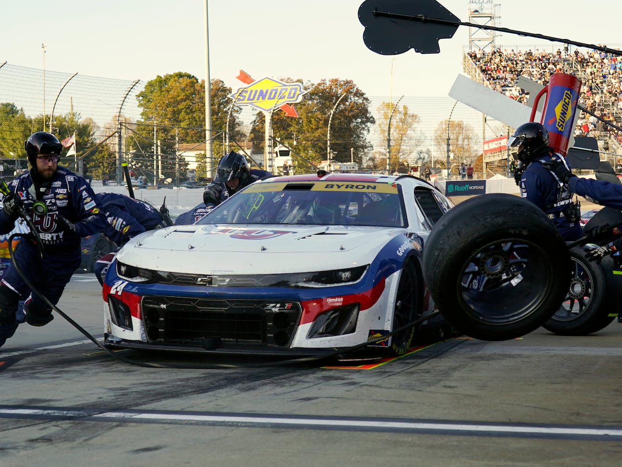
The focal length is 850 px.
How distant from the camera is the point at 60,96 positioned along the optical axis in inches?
804

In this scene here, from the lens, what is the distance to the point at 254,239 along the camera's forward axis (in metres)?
5.67

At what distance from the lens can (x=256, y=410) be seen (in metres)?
4.07

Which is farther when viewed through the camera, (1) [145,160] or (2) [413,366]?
(1) [145,160]

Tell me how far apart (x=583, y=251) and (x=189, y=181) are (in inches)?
742

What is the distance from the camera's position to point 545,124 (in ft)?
35.3

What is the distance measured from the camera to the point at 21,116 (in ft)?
65.6

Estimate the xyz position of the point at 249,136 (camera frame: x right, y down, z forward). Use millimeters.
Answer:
(-2150, -3389, 30005)

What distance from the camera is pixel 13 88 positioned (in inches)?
749

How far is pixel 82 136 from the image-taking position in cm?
2258

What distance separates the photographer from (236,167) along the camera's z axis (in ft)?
30.0

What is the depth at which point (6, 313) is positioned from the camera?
6180mm

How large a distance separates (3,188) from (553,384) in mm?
4003

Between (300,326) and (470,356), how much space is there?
1313 mm

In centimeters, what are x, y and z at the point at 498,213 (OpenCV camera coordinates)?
(89, -9, 403)

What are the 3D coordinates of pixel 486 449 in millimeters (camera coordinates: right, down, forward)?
(687, 845, 3334)

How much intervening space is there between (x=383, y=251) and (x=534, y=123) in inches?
103

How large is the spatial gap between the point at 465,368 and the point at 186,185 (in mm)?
19904

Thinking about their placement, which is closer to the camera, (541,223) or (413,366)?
(541,223)

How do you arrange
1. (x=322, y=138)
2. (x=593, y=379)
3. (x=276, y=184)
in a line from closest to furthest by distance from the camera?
(x=593, y=379)
(x=276, y=184)
(x=322, y=138)

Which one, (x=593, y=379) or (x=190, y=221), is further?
(x=190, y=221)

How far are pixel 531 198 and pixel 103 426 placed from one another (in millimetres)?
4559

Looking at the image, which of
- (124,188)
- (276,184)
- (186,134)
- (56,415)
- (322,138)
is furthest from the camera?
(322,138)
